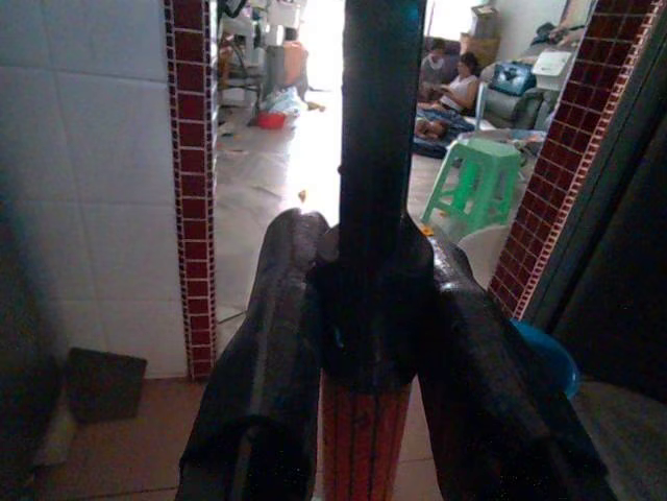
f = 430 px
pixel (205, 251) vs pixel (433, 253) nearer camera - pixel (433, 253)
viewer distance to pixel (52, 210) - 801mm
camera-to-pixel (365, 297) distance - 74mm
